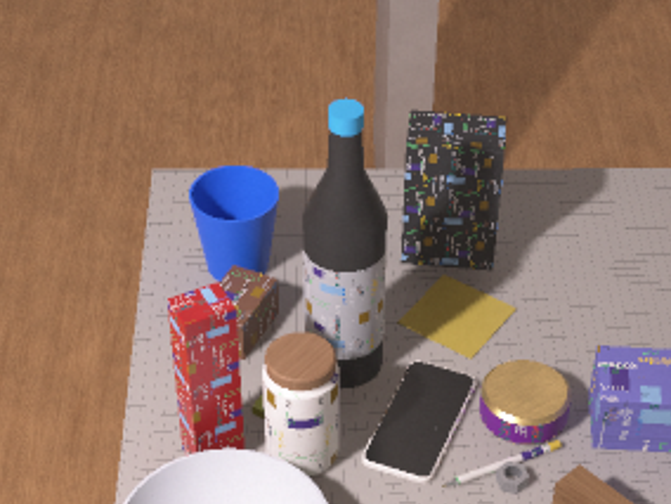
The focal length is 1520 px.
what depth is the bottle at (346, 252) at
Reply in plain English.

The bottle at (346, 252) is at a depth of 135 cm.

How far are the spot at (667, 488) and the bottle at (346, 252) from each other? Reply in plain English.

The spot at (667, 488) and the bottle at (346, 252) are 37 cm apart.

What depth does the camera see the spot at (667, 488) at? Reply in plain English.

The spot at (667, 488) lies at roughly 137 cm from the camera.

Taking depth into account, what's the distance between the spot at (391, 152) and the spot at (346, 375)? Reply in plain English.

The spot at (346, 375) lies at a distance from the spot at (391, 152) of about 126 cm.

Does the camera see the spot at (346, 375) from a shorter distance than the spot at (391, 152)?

Yes.

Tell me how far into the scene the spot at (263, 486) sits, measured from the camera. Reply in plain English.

The range from the camera to the spot at (263, 486) is 134 cm.

